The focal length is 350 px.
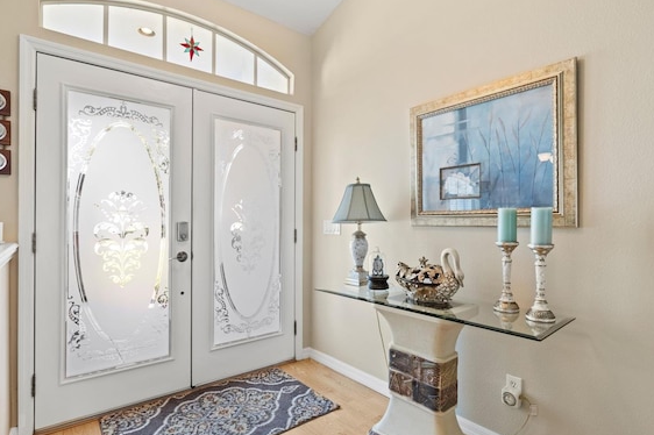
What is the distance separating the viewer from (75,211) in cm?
211

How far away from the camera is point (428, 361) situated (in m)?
1.69

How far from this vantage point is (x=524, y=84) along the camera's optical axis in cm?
171

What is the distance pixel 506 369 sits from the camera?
5.84 ft

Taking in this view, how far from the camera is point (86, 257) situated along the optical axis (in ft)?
7.02

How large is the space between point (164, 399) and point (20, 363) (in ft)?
2.75

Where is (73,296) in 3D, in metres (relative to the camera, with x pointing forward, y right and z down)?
(2.10, -1.51, 0.47)

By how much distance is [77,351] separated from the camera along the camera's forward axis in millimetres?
2102

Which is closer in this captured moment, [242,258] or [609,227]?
[609,227]

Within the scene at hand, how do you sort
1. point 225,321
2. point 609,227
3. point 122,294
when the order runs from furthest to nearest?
point 225,321
point 122,294
point 609,227

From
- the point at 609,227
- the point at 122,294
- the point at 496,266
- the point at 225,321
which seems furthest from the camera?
the point at 225,321

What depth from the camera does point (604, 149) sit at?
1.49 metres

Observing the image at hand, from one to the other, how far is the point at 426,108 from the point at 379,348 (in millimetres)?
1663

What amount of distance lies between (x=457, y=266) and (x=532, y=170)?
59cm

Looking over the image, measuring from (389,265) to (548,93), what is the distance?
1.35 m

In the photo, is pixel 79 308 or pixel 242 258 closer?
pixel 79 308

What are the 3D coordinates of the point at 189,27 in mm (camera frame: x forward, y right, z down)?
(2591, -999, -1378)

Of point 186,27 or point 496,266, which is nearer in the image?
point 496,266

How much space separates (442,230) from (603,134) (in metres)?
0.89

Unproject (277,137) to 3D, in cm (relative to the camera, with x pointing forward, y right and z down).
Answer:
(293, -41, -66)

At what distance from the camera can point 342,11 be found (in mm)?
2842

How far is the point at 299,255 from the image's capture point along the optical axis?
10.00ft

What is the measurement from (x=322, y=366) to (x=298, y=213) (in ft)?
4.31
